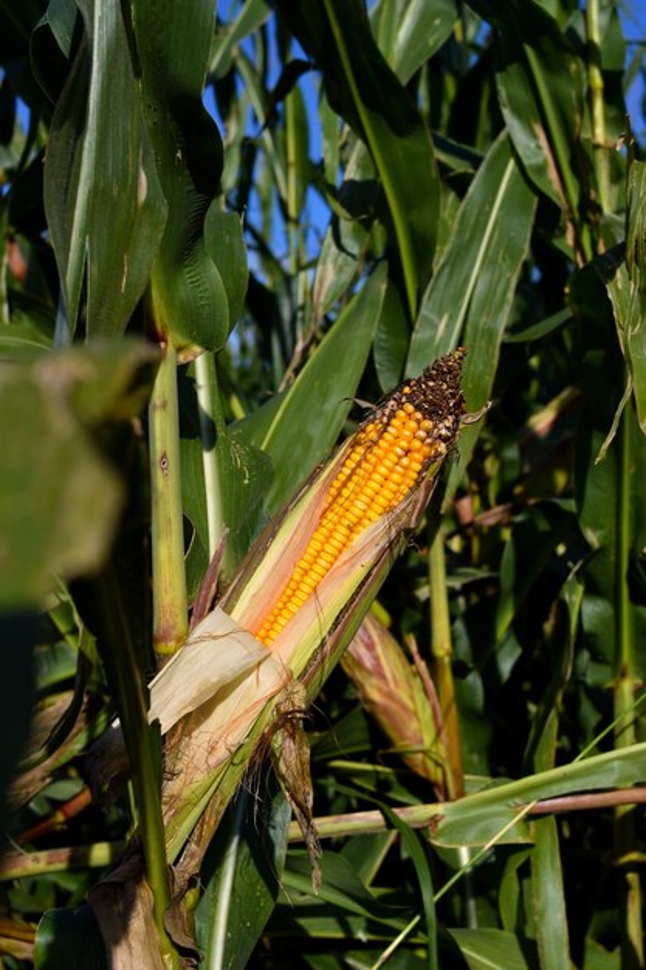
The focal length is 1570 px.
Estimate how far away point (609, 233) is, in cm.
101.7
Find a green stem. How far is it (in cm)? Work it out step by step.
Position in the image: (168, 512)
Edge pixels: (168, 344), (171, 651)
Size in the image = √((171 - 168)² + (651 - 344)²) = 307 px
Physical size ≈ 13.3 cm
Depth = focal length × physical size / size in the image = 1570 × 13.3 / 307 = 68.0 cm
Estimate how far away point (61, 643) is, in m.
1.072
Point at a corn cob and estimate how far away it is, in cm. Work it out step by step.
Position in the image: (375, 474)
Edge pixels: (261, 639), (462, 350)
Size in the image = √((462 - 261)² + (639 - 350)²) = 352 px
Physical size ≈ 16.0 cm
Depth = focal length × physical size / size in the image = 1570 × 16.0 / 352 = 71.4 cm
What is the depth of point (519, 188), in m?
1.047
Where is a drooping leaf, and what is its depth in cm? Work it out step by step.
Position in the image: (477, 279)
Edge pixels: (456, 478), (508, 140)
Size in the image = √((508 - 456)² + (478 - 140)²) = 342 px
Physical size ≈ 21.8 cm
Depth = focal length × physical size / size in the image = 1570 × 21.8 / 342 = 100.1 cm
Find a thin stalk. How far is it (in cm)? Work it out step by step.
Position in the image: (138, 746)
Edge pixels: (107, 569), (175, 966)
Size in the image = √((175 - 107)² + (966 - 569)²) = 403 px
Physical size ≈ 15.1 cm
Depth = focal length × physical size / size in the image = 1570 × 15.1 / 403 = 58.8 cm
